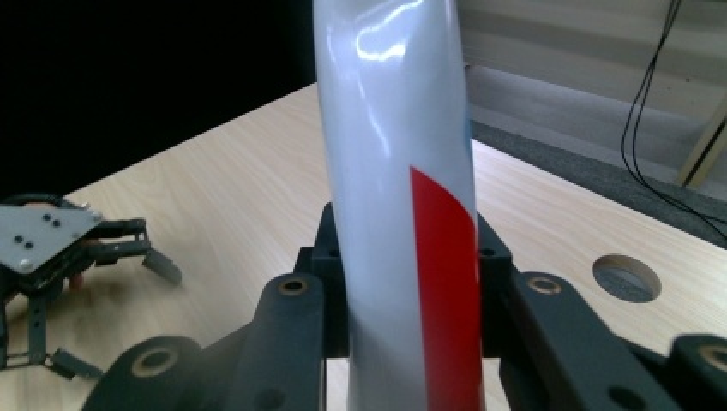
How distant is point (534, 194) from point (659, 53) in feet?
3.51

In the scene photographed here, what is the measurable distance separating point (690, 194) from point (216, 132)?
4.928ft

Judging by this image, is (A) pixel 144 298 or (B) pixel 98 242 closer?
(B) pixel 98 242

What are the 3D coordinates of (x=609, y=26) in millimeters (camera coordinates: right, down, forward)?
(760, -551, 1138)

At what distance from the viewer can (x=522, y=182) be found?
0.42 metres

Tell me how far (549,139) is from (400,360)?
1.69m

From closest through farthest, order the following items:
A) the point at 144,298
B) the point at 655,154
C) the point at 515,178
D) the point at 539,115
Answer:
the point at 144,298 → the point at 515,178 → the point at 655,154 → the point at 539,115

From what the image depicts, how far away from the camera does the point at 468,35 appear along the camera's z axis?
1.50 m

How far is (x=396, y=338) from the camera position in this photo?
0.236ft

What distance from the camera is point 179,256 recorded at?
39.9 centimetres

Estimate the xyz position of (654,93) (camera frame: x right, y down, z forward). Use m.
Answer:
(0.912, -0.350, 1.158)

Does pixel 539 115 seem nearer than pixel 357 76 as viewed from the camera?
No

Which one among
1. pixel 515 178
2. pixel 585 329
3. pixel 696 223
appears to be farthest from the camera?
pixel 696 223

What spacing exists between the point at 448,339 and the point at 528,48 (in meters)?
1.54

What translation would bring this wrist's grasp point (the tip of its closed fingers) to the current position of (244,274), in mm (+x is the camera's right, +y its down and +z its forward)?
(-126, 63, 255)

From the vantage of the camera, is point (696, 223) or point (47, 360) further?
point (696, 223)

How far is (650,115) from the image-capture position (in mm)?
1209

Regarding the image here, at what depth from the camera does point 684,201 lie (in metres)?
1.24

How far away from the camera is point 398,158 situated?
69mm

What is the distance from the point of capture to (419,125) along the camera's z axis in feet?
0.22

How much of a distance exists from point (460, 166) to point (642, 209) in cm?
149.0

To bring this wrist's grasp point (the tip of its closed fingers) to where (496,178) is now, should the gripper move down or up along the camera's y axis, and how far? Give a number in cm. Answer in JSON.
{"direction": "up", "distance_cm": 3.6}

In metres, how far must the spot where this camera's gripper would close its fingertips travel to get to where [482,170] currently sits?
0.36

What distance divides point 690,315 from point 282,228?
1.204 feet

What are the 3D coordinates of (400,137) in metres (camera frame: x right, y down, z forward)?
(0.007, -0.012, 0.068)

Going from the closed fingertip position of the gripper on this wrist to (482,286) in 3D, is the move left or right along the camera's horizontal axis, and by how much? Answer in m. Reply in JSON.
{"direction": "right", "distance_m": 0.017}

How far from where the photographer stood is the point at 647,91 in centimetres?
117.1
